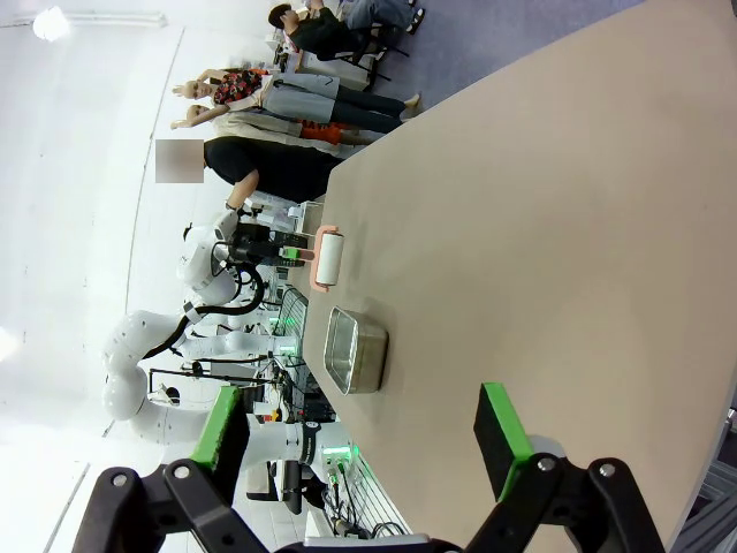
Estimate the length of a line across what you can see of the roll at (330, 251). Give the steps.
True size: about 10.0 cm
Edge pixels: (325, 283), (333, 234)
Size in the image = sqrt((333 - 325)^2 + (283 - 234)^2) = 50 px
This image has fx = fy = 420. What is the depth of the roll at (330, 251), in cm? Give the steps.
Distance from the camera = focal length * true size / size in the image = 420 * 10.0 / 50 = 84.0 cm
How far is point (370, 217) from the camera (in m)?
0.826
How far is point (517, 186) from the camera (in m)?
0.400
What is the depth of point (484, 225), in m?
0.451
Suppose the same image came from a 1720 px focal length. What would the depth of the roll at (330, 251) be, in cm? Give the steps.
Distance from the camera = focal length * true size / size in the image = 1720 * 10.0 / 50 = 344.0 cm
